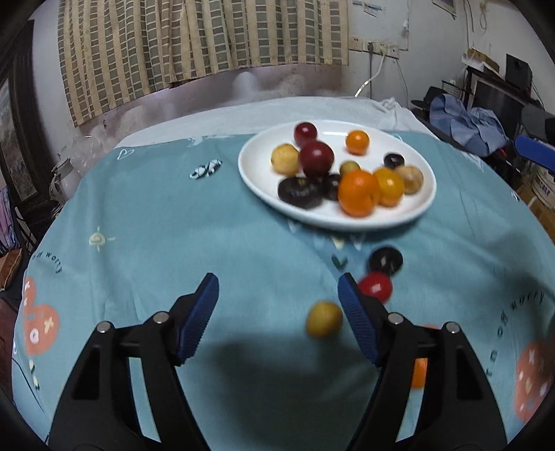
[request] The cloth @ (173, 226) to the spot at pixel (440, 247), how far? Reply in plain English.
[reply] Estimated: 29.1 cm.
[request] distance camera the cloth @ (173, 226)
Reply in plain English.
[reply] Roughly 22.1 cm.
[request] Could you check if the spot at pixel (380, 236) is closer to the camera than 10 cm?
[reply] no
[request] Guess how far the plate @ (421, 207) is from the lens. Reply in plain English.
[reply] 17.0 cm from the camera.
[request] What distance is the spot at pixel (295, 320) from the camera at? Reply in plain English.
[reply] Looks like 14.6 cm.
